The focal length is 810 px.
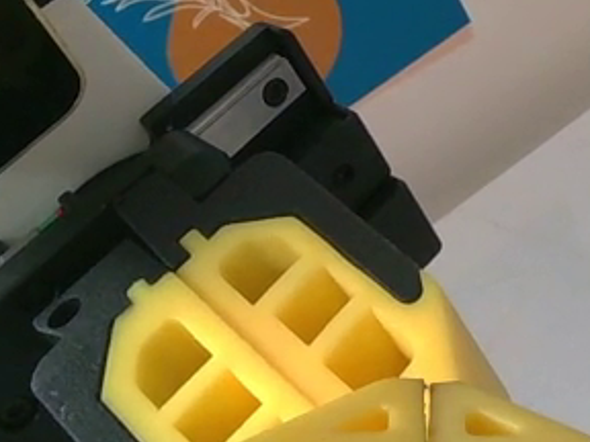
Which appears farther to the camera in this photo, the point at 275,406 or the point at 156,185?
the point at 156,185

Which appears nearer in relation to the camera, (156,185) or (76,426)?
(76,426)

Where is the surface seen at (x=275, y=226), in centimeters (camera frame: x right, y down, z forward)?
(-0.3, 0.1, 13.2)

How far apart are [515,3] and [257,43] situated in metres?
0.686

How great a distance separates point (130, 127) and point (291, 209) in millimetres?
51

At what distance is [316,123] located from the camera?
0.174 metres

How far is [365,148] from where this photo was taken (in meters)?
0.176

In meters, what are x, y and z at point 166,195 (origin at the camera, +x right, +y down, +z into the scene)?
(-0.021, -0.005, 0.143)

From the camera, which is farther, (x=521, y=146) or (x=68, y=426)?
(x=521, y=146)

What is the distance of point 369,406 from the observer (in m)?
0.085

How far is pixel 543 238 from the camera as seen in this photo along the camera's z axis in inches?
26.75

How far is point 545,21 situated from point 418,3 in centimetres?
14.8

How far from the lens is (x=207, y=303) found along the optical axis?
0.419 feet

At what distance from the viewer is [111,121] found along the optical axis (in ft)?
0.546

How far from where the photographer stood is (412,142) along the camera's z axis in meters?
0.818

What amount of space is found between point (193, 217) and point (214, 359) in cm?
2.7

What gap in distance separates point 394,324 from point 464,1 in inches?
27.89

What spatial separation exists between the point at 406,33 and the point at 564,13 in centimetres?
18.0

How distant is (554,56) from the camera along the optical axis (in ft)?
2.690

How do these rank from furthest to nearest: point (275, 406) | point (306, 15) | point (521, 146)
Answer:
point (521, 146), point (306, 15), point (275, 406)

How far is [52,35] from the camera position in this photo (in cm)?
12.7

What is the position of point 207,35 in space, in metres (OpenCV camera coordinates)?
(-0.076, -0.166, 0.724)

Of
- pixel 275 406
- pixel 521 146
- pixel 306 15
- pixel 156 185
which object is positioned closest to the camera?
pixel 275 406
